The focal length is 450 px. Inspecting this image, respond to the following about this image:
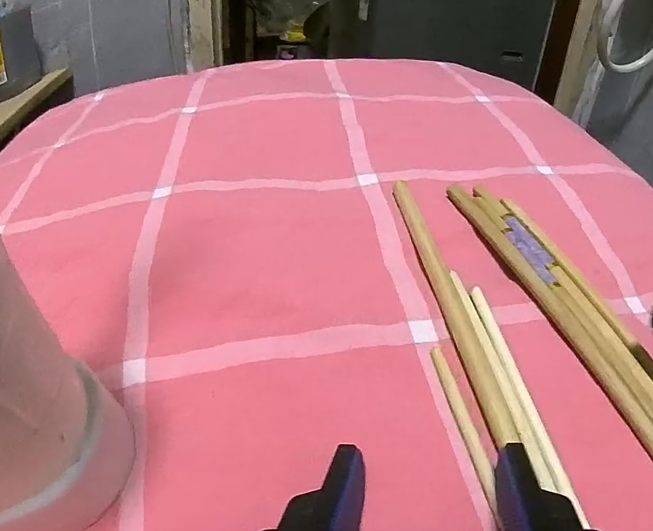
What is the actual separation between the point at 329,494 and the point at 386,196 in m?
0.158

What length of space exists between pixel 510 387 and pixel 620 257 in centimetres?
11.3

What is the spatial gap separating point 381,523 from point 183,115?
278 millimetres

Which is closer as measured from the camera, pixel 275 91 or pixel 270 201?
pixel 270 201

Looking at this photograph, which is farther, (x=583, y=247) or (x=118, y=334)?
(x=583, y=247)

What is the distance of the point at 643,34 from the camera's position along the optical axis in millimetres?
649

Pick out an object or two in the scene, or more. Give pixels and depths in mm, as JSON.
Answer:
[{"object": "dark grey cabinet", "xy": [438, 7], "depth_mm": 970}, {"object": "pink checked desk", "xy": [249, 262], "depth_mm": 184}]

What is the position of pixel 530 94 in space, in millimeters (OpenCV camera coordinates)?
(167, -157, 343)

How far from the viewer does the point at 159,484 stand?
0.118 metres

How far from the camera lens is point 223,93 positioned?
313 mm

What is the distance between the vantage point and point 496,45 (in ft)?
3.461

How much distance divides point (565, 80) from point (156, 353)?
3.094 ft

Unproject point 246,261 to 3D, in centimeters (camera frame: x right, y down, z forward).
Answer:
(-3.3, -0.2, 18.4)

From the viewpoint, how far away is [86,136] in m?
0.287

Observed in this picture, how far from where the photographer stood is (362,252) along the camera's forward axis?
0.620 ft

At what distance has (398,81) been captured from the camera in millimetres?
338

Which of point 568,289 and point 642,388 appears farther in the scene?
point 568,289

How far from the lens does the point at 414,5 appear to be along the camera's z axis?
3.145ft
